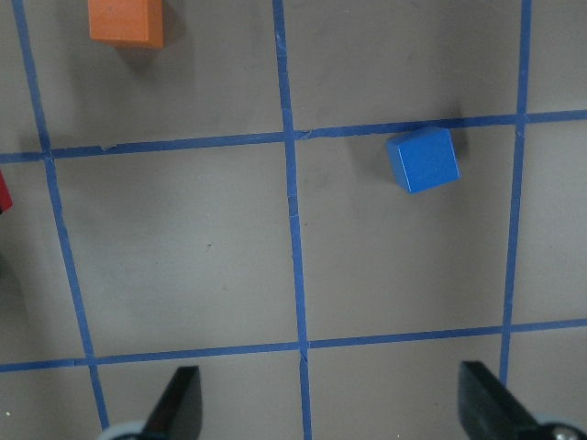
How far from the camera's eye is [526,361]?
508 mm

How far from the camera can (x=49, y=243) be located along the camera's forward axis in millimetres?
455

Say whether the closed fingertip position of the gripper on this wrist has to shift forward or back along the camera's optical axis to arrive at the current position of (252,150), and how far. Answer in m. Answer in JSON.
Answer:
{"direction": "forward", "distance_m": 0.276}

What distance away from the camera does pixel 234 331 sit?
1.600 feet

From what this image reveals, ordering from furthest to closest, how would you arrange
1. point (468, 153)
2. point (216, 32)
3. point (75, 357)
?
point (75, 357) > point (468, 153) > point (216, 32)

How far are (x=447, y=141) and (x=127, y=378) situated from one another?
17.22 inches

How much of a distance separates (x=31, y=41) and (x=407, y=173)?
37.8 centimetres

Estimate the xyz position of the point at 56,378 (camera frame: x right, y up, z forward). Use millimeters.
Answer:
(-280, -185, 497)

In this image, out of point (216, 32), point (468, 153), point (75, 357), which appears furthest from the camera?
point (75, 357)

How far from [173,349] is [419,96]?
15.18 inches

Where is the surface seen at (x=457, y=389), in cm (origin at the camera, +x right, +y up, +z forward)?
(19.6, -20.5, 51.5)

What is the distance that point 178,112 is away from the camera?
42.4 centimetres

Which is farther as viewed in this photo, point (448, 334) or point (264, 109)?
point (448, 334)

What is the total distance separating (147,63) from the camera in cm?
41.2

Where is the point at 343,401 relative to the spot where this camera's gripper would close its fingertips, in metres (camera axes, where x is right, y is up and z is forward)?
(0.046, -0.161, 0.355)

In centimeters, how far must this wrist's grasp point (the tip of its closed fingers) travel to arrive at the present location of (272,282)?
31.6

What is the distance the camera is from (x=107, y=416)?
51.2cm

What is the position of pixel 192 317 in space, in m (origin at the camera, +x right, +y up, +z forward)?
(-0.117, -0.110, 0.482)

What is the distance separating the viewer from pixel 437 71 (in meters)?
0.421

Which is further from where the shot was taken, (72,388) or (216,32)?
(72,388)

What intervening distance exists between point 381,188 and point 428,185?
6.1cm

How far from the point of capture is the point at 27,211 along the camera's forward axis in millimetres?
446

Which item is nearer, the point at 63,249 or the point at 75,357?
the point at 63,249

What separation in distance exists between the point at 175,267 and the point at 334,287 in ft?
0.578

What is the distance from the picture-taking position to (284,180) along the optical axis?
0.445 m

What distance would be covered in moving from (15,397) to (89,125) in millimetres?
340

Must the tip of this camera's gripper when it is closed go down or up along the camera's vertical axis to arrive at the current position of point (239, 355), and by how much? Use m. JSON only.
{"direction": "down", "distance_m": 0.100}
